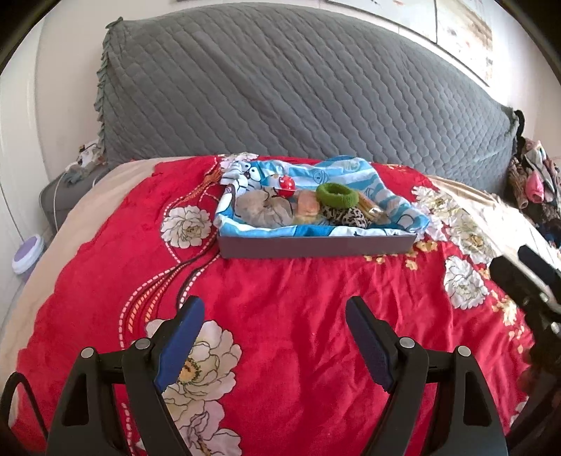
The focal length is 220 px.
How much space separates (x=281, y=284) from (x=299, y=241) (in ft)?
0.20

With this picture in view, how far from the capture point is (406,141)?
639mm

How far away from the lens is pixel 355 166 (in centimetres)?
43.0

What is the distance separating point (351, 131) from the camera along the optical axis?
619 mm

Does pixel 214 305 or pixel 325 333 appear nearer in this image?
pixel 325 333

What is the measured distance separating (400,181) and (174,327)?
59.0 centimetres

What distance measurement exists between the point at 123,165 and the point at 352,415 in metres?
0.81

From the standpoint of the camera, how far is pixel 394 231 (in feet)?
0.94

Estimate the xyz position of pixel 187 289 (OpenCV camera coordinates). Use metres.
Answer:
(-0.109, 0.059, 0.242)

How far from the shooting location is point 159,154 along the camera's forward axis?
0.59m

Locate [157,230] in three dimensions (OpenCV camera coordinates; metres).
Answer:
(-0.188, -0.015, 0.305)

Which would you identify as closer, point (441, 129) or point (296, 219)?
point (296, 219)

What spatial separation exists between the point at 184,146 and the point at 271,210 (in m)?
0.46

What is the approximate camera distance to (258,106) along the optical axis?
56.0 cm

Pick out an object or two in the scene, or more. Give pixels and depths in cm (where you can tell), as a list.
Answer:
- purple-lidded bin [26, 254]
- green hair ring [337, 194]
- red flowered bedspread [281, 298]: 24.6 cm
- blue striped cartoon cloth [351, 175]: 42.9 cm
- red ball [286, 183]: 38.4 cm
- grey tray [316, 246]: 28.8 cm

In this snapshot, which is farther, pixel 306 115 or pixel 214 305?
pixel 306 115

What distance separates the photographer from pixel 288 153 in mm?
645

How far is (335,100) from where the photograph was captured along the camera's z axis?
56.3cm
